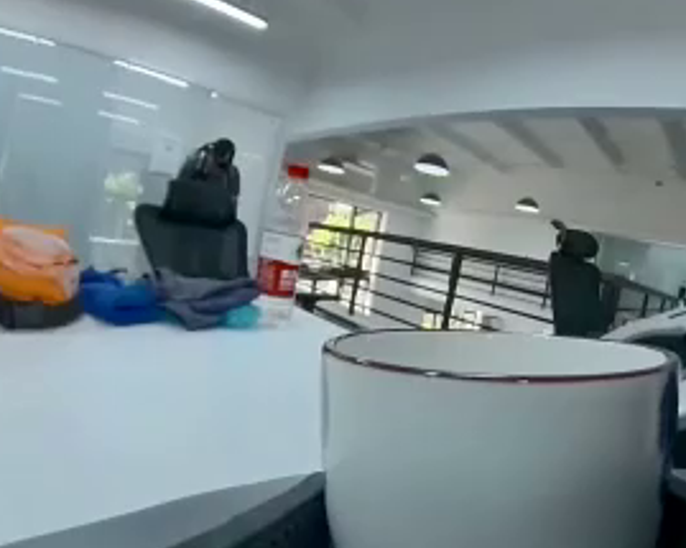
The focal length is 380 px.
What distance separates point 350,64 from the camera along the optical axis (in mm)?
4555

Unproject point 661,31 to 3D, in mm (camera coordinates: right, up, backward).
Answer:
(1995, 1761, -1752)

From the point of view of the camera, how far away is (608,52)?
2.083 m

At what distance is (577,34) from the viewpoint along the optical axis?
2.274 metres

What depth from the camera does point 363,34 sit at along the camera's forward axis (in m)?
4.414

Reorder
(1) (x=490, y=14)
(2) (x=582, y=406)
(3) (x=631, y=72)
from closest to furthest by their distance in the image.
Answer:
1. (2) (x=582, y=406)
2. (3) (x=631, y=72)
3. (1) (x=490, y=14)

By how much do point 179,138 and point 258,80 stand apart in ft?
4.281

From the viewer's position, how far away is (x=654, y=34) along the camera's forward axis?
1.801 metres

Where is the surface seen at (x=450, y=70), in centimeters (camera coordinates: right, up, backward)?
(88.0, 192.9, -328.5)

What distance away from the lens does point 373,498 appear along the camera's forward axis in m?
0.061

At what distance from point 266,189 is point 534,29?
13.115ft

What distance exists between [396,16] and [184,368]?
4.694 m

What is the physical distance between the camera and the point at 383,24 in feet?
13.509

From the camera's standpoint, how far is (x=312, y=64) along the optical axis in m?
5.370

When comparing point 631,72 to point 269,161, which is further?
point 269,161

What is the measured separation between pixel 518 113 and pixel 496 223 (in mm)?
3573

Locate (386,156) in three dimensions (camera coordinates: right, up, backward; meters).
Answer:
(0.603, 1.816, -5.899)

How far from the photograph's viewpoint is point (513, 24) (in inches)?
108.08

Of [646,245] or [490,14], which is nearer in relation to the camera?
[490,14]

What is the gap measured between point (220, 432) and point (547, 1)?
11.968 feet

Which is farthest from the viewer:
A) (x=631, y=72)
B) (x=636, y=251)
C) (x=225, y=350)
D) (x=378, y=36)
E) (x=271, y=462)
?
(x=636, y=251)

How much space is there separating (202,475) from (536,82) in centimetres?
322.6

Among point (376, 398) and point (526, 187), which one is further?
point (526, 187)
